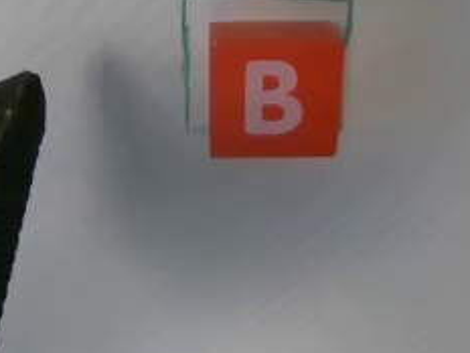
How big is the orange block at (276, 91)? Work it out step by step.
Real span: about 3.1 cm
Endpoints: (276, 23), (276, 157)
Span in pixels = 157 - 23 = 134 px
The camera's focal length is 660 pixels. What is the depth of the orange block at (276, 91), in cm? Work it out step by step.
Distance from the camera = focal length * real span / span in pixels = 660 * 3.1 / 134 = 15.3 cm
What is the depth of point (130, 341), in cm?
19.1
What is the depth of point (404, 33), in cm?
15.8
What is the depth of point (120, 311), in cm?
18.7
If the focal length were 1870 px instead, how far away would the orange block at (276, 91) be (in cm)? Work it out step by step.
Distance from the camera = focal length * real span / span in pixels = 1870 * 3.1 / 134 = 43.3 cm
